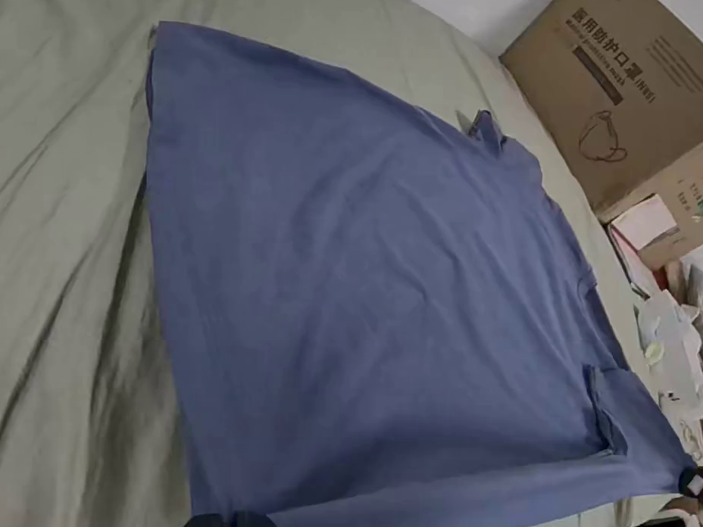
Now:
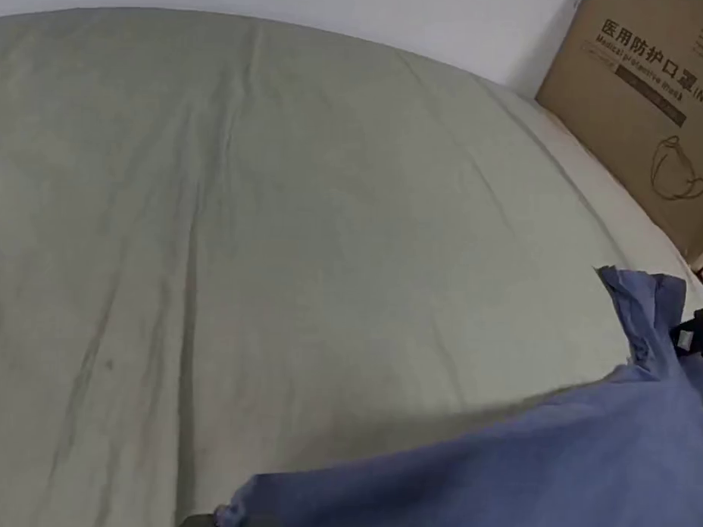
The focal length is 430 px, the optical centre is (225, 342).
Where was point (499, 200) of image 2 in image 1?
[412, 92]
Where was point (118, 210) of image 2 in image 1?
[145, 23]
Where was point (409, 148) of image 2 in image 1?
[352, 43]
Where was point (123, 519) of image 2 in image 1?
[131, 143]
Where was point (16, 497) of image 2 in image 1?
[71, 125]
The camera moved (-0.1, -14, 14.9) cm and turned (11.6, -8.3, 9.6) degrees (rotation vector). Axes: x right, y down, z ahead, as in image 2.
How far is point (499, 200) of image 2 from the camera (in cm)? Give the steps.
In image 1: (412, 92)
Lens distortion: too large to triangulate
Depth by eye ~ 36.3 cm
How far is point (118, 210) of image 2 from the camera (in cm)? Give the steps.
In image 1: (145, 23)
Lens distortion: too large to triangulate
Depth by eye ~ 26.0 cm
